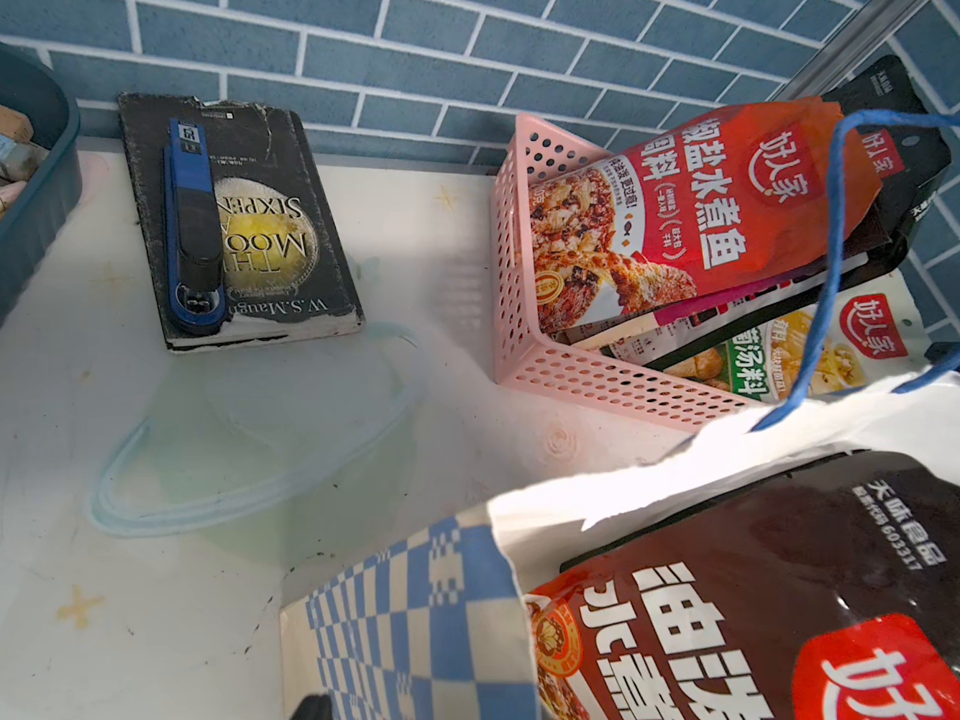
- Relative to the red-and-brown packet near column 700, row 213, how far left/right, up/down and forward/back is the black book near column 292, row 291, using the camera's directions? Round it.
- left 13 inches, then down 2 inches, then back 0 inches
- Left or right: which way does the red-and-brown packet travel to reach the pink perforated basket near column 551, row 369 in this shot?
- left
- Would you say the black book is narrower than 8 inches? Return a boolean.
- true
